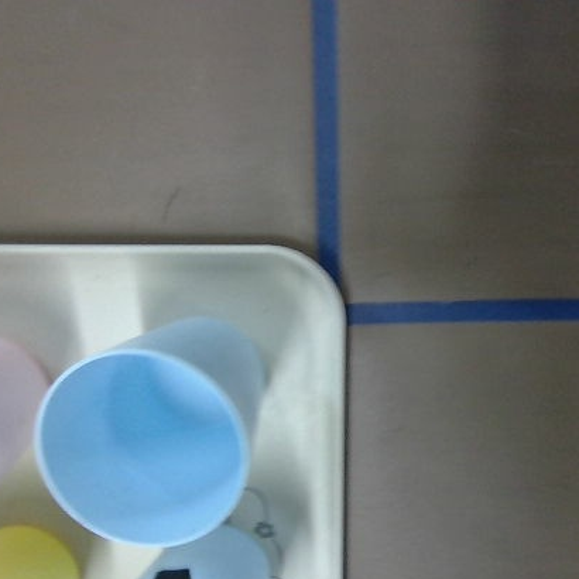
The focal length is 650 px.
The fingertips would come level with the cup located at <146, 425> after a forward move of 12.8 cm.
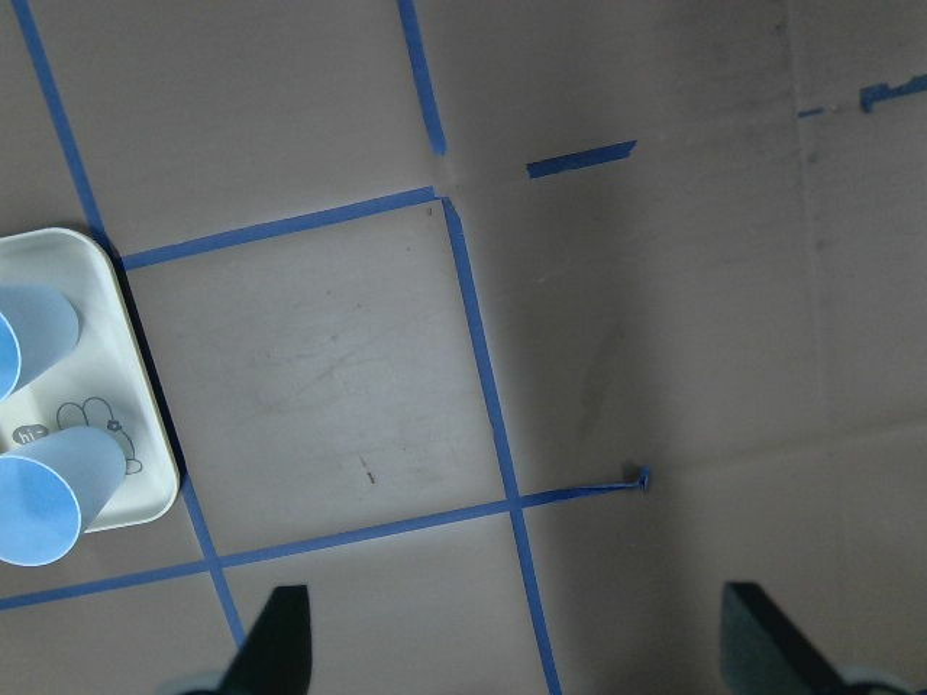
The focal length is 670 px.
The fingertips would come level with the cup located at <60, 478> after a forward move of 24.9 cm.
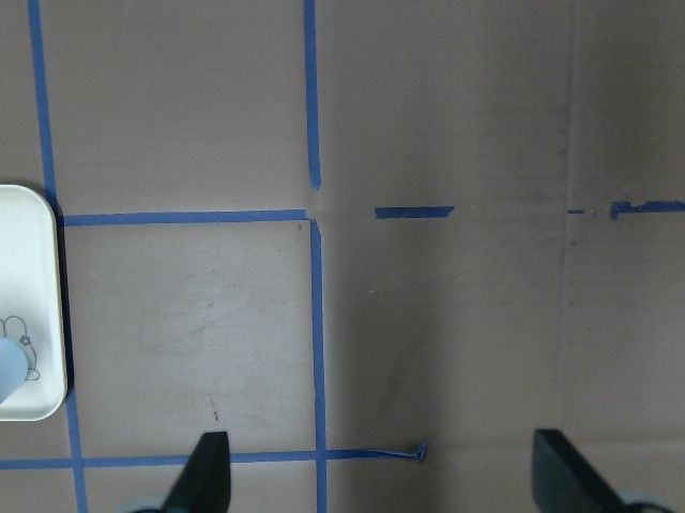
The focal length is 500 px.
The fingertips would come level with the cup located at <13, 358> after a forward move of 28.3 cm.
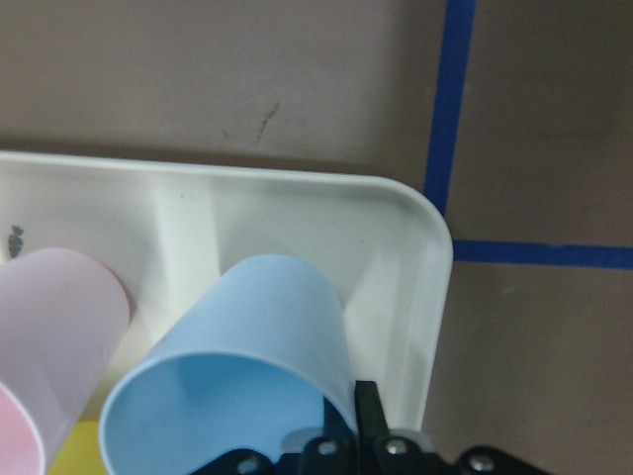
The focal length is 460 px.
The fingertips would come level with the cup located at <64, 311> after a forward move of 1.4 cm.
